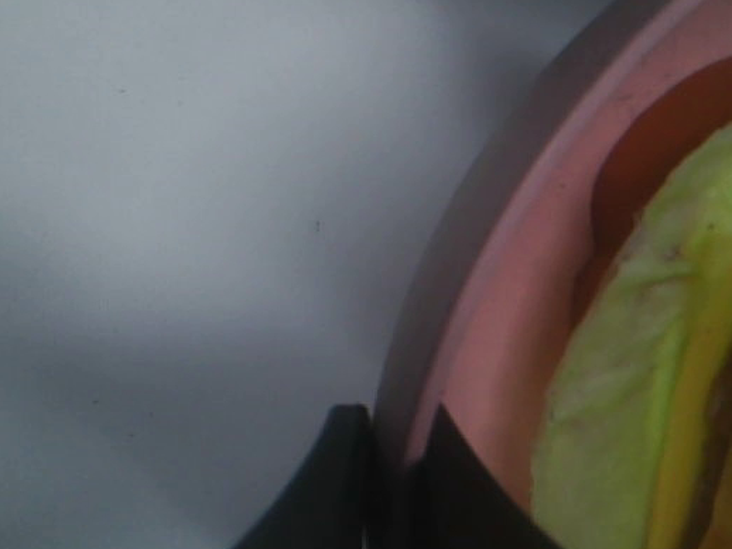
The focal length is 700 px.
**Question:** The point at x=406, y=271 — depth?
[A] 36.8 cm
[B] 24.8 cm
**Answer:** [B]

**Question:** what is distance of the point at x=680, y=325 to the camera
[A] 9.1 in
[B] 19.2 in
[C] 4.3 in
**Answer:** [C]

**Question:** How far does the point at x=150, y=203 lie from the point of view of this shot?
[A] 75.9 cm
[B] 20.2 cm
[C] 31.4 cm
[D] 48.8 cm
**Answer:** [B]

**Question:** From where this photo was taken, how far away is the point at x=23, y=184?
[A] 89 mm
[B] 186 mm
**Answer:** [B]

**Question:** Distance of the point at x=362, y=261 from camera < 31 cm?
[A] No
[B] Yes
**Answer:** [B]

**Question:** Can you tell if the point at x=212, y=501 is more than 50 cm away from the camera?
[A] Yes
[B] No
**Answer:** [B]

